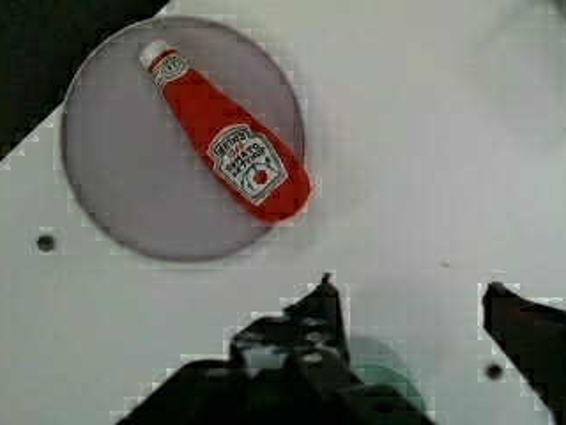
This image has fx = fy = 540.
What's the range from the camera to the spot at (163, 185)? Answer in mm.
Answer:
521 mm
What's the range from the camera to the ketchup seen at (227, 133)? Answer in mm.
Answer:
480 mm
What's the range from the camera to the spot at (158, 108)? Answer in mm.
Answer:
522 mm
What's the range from the camera to the spot at (466, 91)? Answer in mm.
Answer:
543 mm
What's the range from the camera to the spot at (485, 94)? Answer in mm.
Answer:
543 mm
What's the range from the camera to the spot at (177, 137)? Answer in mm.
Answer:
523 mm
